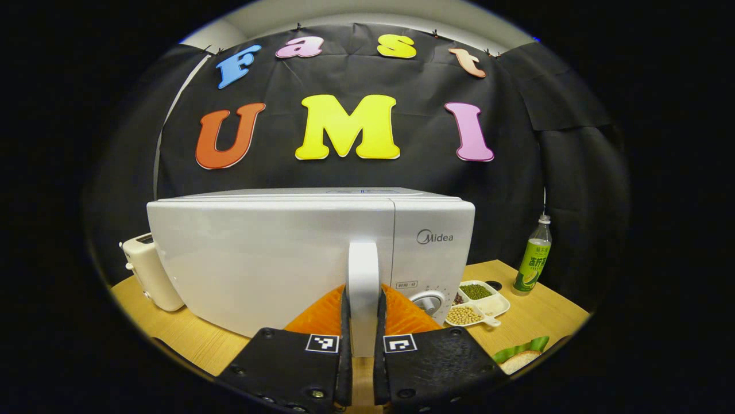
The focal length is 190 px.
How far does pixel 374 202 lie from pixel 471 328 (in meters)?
0.297

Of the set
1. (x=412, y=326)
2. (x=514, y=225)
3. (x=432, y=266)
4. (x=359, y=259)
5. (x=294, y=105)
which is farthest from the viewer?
(x=514, y=225)

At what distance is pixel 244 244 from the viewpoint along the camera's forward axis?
133 millimetres

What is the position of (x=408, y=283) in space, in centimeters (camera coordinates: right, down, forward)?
(3.8, 7.3, 14.6)

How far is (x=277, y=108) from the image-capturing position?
51.2 centimetres

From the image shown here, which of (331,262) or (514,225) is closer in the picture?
(331,262)

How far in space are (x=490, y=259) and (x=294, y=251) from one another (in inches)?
30.28

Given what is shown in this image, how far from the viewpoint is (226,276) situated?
0.438ft

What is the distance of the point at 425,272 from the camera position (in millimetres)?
146

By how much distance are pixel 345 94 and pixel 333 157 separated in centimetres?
28.9

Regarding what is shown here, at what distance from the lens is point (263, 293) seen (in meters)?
0.138

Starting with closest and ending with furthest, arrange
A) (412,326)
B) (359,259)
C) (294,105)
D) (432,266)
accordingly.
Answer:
1. (412,326)
2. (359,259)
3. (432,266)
4. (294,105)

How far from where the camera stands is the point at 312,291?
0.456ft

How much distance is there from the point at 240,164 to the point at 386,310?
25.70 inches

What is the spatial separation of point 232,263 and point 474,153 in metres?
0.730

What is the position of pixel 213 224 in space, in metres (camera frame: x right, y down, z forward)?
(-0.141, 0.016, 0.127)

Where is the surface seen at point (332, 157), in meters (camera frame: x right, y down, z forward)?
(-0.104, -0.190, 0.561)

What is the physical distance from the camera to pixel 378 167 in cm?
56.6

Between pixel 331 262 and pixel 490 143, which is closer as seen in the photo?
pixel 331 262

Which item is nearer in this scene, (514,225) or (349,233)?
(349,233)

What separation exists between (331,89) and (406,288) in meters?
0.714

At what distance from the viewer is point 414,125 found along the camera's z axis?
1.833 ft

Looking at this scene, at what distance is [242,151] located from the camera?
0.505 metres
